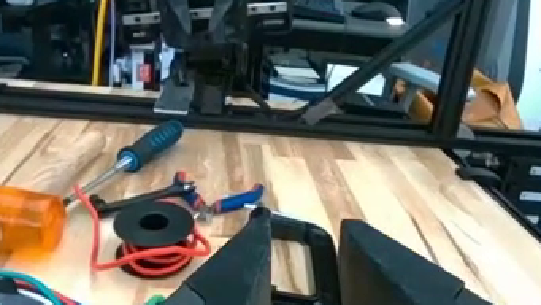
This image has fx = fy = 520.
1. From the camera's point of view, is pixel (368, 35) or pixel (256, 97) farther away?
pixel (368, 35)
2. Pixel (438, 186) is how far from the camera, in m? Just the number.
0.671
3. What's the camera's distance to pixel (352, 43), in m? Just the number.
1.121
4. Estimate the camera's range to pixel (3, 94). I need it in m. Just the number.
0.763
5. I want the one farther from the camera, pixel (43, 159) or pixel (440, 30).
pixel (440, 30)
